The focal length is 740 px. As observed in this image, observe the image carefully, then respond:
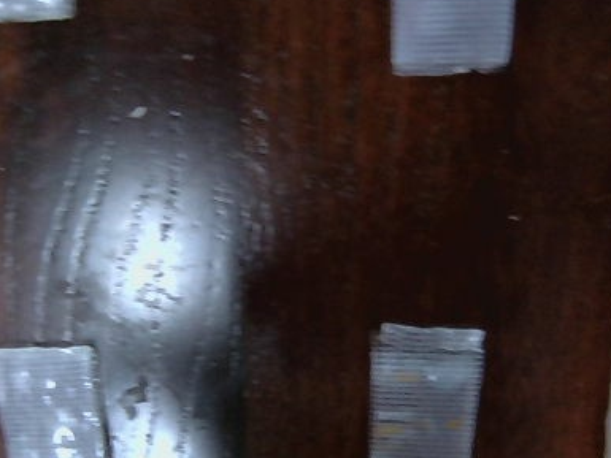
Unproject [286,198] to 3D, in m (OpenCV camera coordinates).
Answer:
(-0.005, -0.009, 0.214)

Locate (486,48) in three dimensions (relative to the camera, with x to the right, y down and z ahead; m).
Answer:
(0.049, -0.049, 0.204)

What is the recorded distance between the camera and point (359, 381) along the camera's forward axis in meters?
0.221

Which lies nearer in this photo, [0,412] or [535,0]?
[535,0]

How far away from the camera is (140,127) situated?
0.697 feet

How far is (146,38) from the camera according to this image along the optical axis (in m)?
0.208

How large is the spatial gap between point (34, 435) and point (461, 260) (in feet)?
0.461

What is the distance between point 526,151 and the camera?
0.208 meters

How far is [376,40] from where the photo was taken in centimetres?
20.5

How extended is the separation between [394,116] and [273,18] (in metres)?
0.042

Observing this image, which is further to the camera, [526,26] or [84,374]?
[84,374]

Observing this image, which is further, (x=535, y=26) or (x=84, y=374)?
(x=84, y=374)

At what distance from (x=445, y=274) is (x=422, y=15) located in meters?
0.072

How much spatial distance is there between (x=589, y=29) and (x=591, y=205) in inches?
1.88

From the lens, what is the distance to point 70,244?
0.219 m

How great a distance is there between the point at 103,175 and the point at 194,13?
52 millimetres

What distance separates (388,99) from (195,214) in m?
0.064

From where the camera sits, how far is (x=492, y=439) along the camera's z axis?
222mm

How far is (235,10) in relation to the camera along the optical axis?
20.6 cm

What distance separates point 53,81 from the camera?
21.1cm

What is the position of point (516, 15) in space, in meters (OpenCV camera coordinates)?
(0.057, -0.057, 0.202)
